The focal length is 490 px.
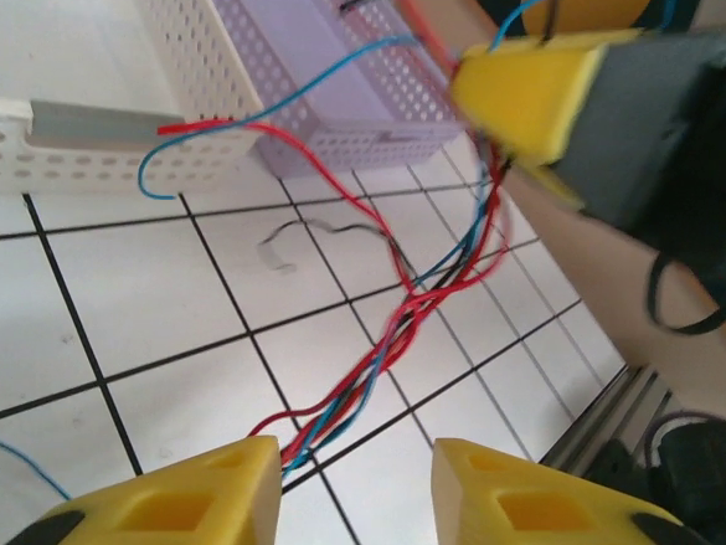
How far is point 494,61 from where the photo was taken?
14.6cm

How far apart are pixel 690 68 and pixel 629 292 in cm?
62.1

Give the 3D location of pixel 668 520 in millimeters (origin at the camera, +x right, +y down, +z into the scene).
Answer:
(40, 32, 64)

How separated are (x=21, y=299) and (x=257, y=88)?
25.3 centimetres

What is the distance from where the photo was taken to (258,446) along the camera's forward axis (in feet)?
0.275

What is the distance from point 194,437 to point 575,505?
250mm

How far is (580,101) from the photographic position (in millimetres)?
139

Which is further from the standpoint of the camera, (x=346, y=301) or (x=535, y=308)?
(x=535, y=308)

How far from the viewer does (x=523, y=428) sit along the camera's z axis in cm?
45.1

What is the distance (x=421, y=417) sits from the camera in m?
0.385

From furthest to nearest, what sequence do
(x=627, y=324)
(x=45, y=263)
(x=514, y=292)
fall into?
(x=627, y=324) > (x=514, y=292) > (x=45, y=263)

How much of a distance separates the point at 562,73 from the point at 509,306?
43.8cm

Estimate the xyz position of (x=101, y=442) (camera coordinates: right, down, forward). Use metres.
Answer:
(-0.135, 0.088, 0.246)

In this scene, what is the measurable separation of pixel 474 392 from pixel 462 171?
1.084 ft

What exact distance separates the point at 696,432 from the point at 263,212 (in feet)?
1.252

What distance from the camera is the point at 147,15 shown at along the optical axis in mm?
434

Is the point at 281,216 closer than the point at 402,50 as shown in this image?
Yes

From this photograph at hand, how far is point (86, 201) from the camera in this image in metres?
0.314

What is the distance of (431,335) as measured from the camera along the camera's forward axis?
446 millimetres

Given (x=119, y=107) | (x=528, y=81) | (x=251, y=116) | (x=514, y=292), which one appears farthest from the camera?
(x=514, y=292)

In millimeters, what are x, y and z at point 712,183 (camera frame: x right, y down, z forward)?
(107, -27, 152)

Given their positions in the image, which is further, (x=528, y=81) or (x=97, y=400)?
(x=97, y=400)

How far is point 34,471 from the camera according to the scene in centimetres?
22.4
